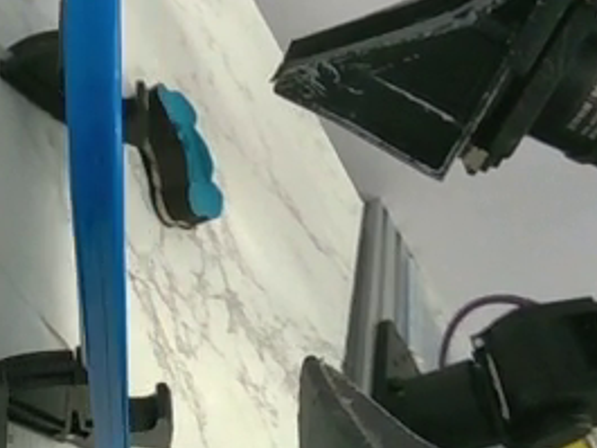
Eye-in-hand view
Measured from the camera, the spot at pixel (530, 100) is 35.7 cm away.
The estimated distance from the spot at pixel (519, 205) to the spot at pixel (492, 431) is 34.8 cm.
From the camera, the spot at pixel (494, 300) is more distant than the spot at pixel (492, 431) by 33.6 cm.
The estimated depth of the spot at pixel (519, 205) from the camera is 89.9 cm.
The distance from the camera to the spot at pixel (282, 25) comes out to 83.2 cm.
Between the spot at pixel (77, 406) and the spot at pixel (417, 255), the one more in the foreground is the spot at pixel (77, 406).
